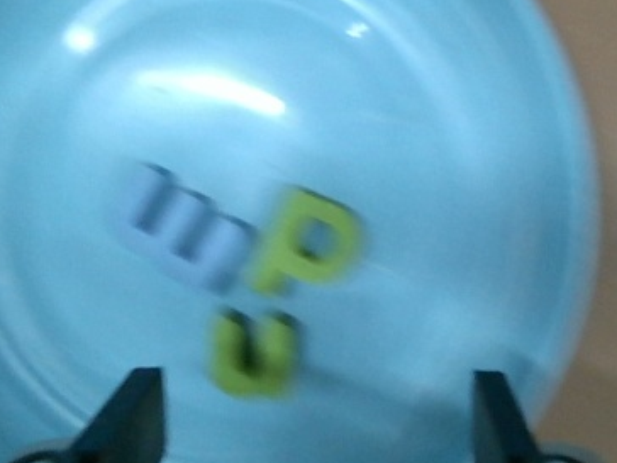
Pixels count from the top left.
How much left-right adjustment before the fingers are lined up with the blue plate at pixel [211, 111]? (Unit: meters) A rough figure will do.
Left: 0.03 meters
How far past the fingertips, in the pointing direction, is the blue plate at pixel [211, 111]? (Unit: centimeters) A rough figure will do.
3 centimeters
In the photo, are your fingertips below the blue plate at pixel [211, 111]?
Yes
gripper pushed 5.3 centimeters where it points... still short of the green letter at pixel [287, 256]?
No
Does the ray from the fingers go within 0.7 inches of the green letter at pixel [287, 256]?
No
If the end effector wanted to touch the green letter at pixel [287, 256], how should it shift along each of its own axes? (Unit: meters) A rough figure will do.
Left: 0.01 meters, up: 0.04 meters, forward: 0.02 meters
